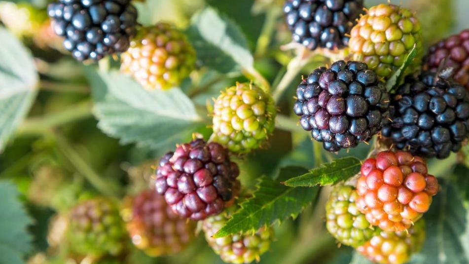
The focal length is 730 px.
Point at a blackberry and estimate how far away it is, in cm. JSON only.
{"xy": [342, 105], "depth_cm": 14.3}
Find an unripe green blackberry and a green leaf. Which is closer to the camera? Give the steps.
Unripe green blackberry: at (434, 4), depth ≈ 21.0 cm
Green leaf: at (141, 111), depth ≈ 18.4 cm
Compare the depths: 18.4 < 21.0
Closer to the camera: green leaf
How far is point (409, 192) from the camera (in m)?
0.14
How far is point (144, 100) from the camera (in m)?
0.18
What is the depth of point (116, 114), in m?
0.18
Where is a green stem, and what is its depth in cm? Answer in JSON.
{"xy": [55, 119], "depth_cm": 21.2}
